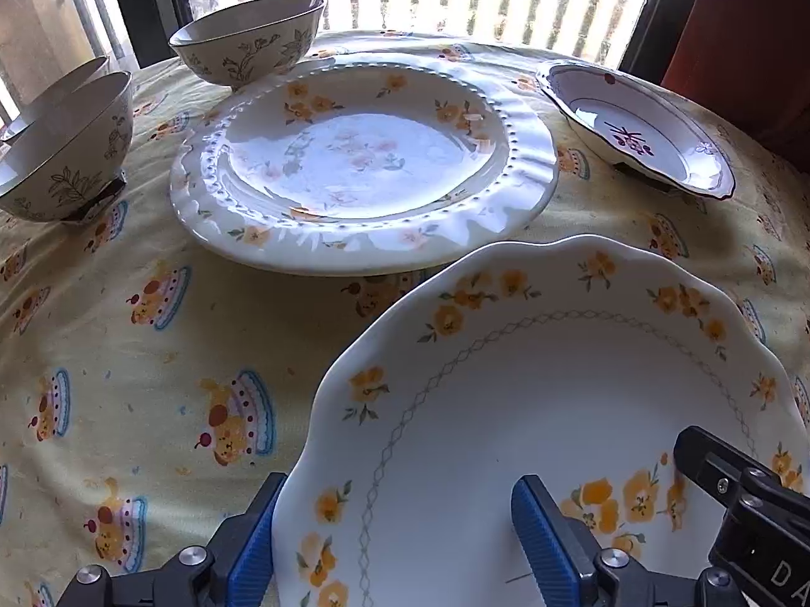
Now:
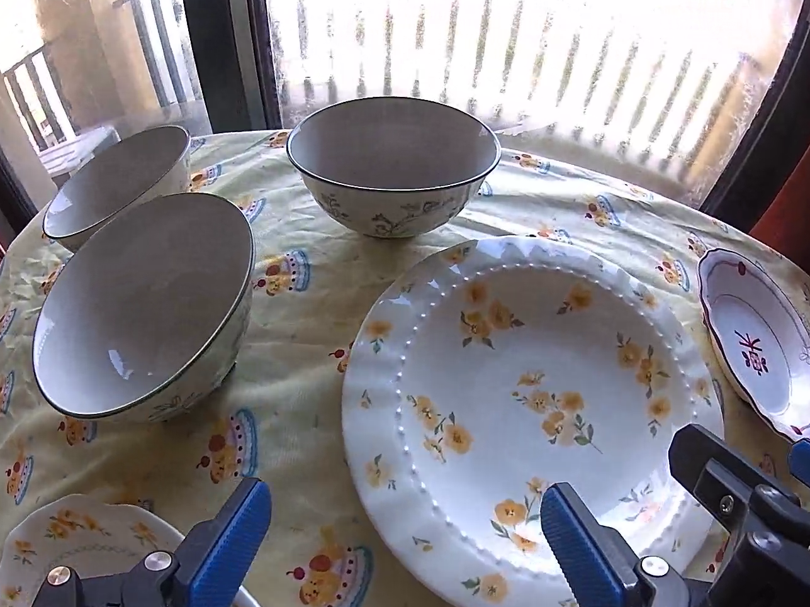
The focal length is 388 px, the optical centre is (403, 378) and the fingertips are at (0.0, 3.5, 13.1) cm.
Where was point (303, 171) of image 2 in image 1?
[177, 46]
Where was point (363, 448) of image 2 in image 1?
[178, 172]
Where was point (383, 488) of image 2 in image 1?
[186, 188]
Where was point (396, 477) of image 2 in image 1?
[196, 181]
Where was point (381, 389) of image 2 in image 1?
[202, 141]
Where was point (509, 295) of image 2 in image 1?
[329, 90]
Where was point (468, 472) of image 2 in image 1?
[272, 189]
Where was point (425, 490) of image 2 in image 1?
[216, 184]
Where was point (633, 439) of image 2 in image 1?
[448, 164]
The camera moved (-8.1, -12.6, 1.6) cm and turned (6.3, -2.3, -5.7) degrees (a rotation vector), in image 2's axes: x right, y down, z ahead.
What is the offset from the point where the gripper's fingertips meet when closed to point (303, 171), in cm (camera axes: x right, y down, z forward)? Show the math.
Match in image 1: (177, 46)
Lens distortion: too large to triangulate
Depth by eye ~ 17.6 cm
Right of the camera ~ -5.2 cm
Down from the camera ~ -10.7 cm
Offset = (right, down, depth) - fingertips = (-5.2, -10.7, 17.6) - (0.0, 3.5, 13.1) = (-5.2, -14.2, 4.5) cm
Between the fingers? no
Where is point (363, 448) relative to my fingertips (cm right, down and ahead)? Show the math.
Match in image 1: (178, 172)
Lens distortion: too large to triangulate
Depth by eye ~ 15.3 cm
Right of the camera = (x - centre x) * depth / focal length = (363 - 403) * 15.3 / 388 = -1.6 cm
Down from the camera = (y - centre y) * depth / focal length = (448 - 378) * 15.3 / 388 = 2.8 cm
Offset = (right, down, depth) - fingertips = (-1.6, 2.8, 15.3) - (0.0, 3.5, 13.1) = (-1.6, -0.7, 2.2) cm
Between the fingers? no
